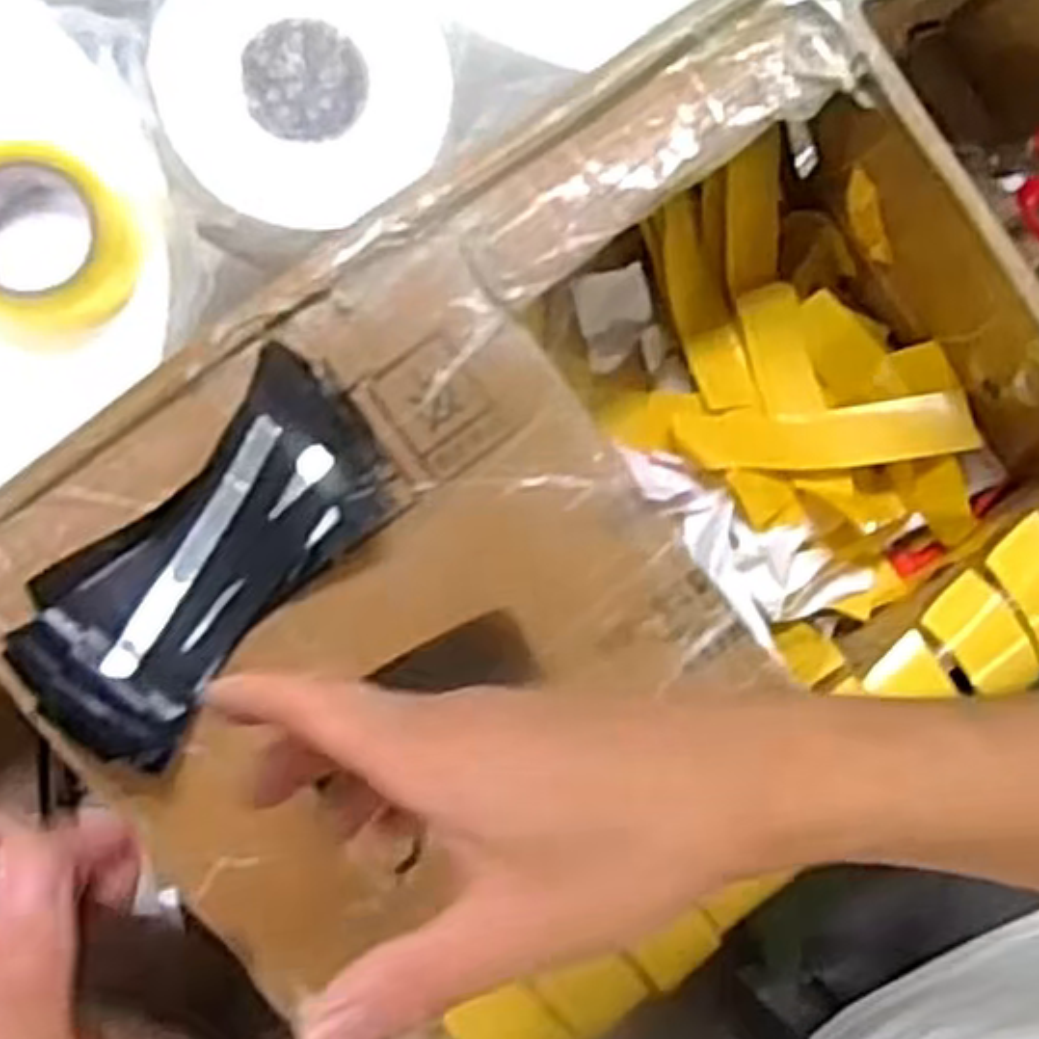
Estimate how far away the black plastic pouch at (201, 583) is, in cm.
54.0
